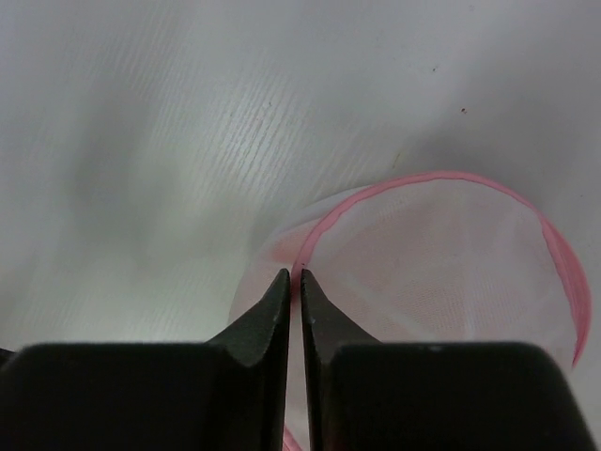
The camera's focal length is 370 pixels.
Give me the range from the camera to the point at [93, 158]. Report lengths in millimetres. 254 mm
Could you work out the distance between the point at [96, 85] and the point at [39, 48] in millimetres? 44 mm
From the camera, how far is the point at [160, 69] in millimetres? 232 mm
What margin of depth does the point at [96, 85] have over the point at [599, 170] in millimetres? 32 mm
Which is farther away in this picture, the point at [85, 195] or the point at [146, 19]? the point at [85, 195]
